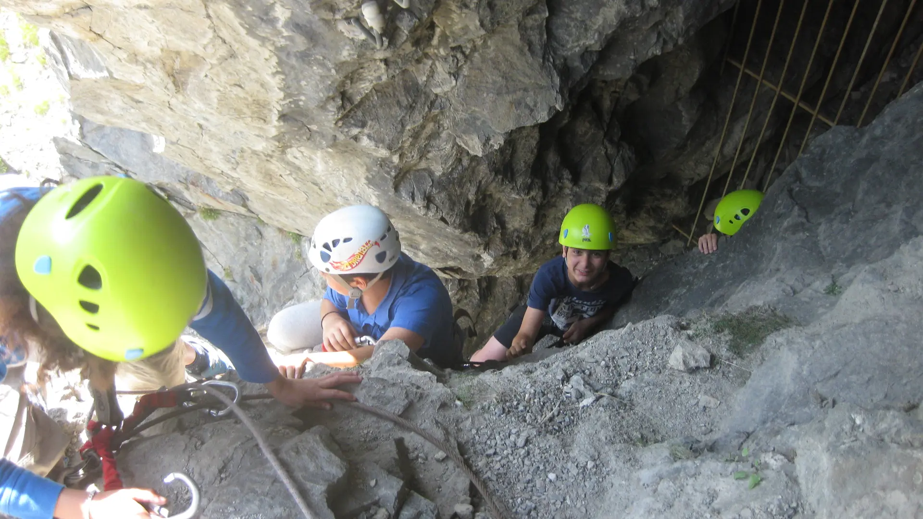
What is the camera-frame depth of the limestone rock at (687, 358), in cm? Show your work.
Opposite edges: (668, 359), (711, 358)
True span parallel to the image plane ≈ 20.0 cm
Apparent span = √((711 - 668)² + (359 - 358)²) = 43 px
Focal length ≈ 590 px
Distance from the camera = focal length × true span / apparent span = 590 × 20.0 / 43 = 274.4 cm
